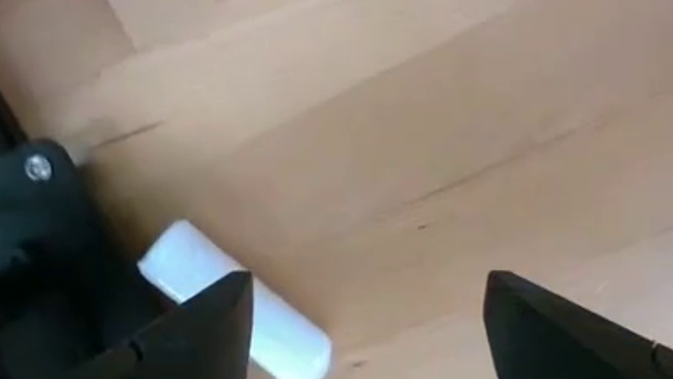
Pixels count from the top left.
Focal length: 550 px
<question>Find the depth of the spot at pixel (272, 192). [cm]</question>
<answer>20.4 cm</answer>
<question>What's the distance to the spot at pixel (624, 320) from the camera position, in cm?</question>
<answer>21.3 cm</answer>
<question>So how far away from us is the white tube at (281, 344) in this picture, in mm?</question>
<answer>196 mm</answer>
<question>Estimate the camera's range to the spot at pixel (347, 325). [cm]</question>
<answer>21.7 cm</answer>
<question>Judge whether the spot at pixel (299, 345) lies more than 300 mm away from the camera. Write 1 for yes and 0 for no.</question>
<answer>0</answer>
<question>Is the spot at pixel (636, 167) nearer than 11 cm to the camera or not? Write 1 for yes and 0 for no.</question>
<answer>0</answer>
